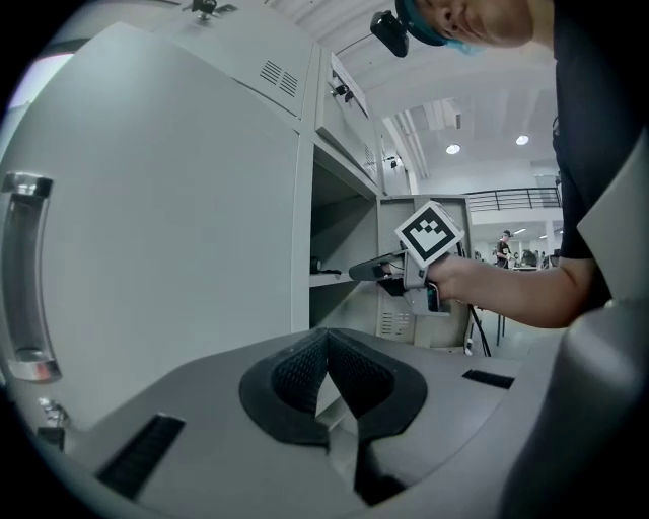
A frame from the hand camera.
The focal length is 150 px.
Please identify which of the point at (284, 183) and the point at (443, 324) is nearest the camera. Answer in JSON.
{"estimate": "point at (284, 183)"}
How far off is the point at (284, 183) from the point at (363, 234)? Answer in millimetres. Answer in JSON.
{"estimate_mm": 319}
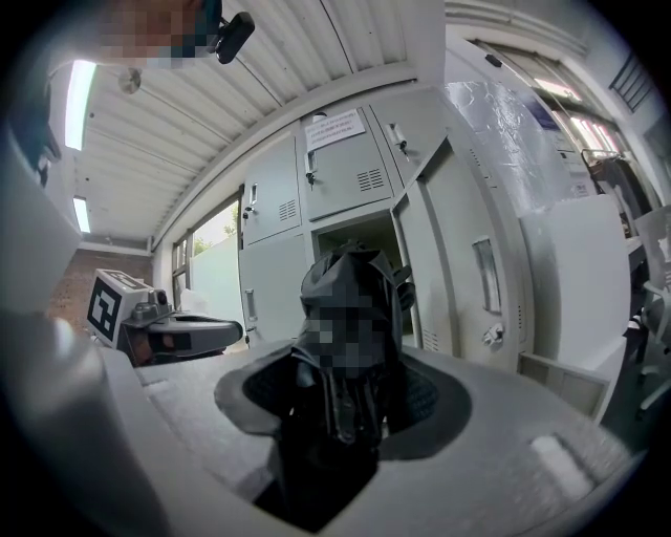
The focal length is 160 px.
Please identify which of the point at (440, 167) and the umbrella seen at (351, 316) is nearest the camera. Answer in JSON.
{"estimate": "umbrella seen at (351, 316)"}
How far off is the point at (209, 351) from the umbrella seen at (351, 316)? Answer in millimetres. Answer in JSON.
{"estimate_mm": 181}
